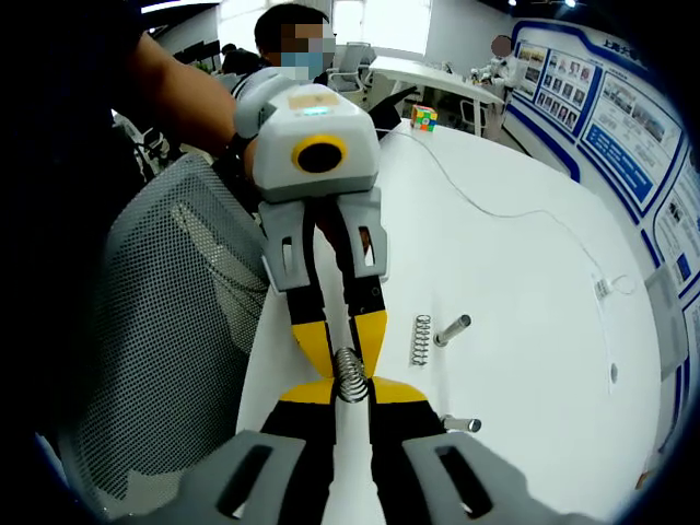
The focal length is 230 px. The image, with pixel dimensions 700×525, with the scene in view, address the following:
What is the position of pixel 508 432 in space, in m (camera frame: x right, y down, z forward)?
(0.170, 0.179, 0.163)

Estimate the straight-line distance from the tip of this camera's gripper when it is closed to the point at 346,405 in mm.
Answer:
89

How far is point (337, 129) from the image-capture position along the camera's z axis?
94mm

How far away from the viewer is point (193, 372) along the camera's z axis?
0.17m

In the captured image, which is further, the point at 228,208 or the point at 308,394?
the point at 228,208

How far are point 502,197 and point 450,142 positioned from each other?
0.720 ft

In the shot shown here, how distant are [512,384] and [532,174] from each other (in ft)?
1.91

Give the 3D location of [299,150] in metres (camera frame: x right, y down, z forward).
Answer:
(-0.026, -0.057, 0.097)

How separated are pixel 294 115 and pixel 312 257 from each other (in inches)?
3.72

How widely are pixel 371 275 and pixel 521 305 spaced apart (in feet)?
0.80

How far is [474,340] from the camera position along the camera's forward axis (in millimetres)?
225

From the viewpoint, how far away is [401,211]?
0.33 metres

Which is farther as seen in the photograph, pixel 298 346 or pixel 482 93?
pixel 482 93

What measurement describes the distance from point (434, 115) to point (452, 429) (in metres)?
0.65

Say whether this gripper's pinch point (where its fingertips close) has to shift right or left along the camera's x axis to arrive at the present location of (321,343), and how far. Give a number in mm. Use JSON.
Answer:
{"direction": "left", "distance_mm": 24}

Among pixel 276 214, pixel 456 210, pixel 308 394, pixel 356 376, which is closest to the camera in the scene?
pixel 308 394

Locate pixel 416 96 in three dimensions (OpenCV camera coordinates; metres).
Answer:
(1.062, -2.951, 3.012)

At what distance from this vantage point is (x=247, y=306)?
0.811ft

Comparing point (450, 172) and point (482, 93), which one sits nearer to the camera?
point (450, 172)

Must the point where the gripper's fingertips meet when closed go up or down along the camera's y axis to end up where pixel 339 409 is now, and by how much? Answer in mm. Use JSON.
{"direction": "down", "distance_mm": 67}

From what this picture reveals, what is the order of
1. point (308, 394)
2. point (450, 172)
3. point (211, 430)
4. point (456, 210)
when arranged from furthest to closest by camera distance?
point (450, 172)
point (456, 210)
point (211, 430)
point (308, 394)

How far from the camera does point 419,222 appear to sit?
317mm

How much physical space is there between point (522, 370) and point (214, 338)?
13.63 inches

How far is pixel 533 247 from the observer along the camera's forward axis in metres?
0.31

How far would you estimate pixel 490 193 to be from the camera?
0.38 m

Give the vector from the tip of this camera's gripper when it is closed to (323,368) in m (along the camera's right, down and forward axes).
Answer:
(-0.023, -0.001, 0.007)

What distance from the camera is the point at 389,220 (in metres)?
0.32
